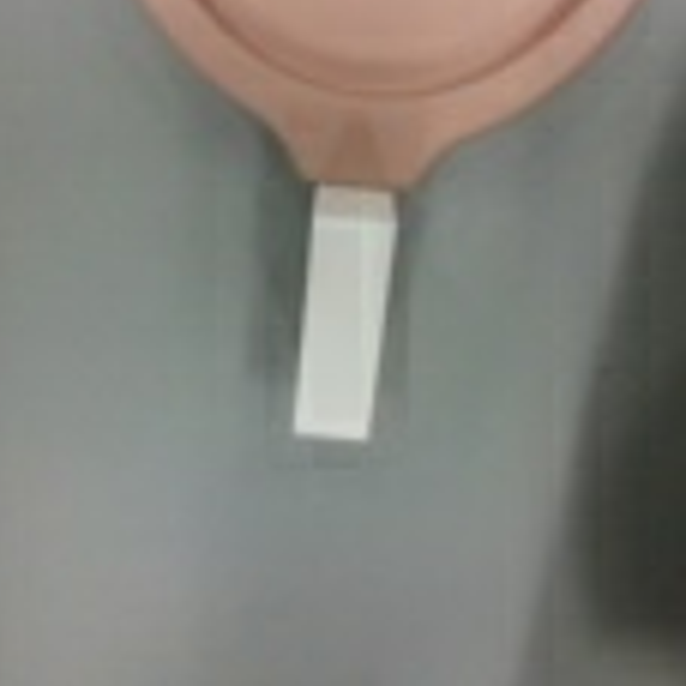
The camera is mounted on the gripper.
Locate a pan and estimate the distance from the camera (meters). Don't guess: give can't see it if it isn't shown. 400,33, 0.226 m
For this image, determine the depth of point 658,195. approx. 0.247 m
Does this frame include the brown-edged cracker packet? no
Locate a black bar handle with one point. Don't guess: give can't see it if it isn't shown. can't see it
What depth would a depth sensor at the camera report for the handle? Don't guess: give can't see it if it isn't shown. approx. 0.217 m
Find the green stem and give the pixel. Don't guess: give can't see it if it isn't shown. can't see it
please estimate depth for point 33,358 approx. 0.272 m
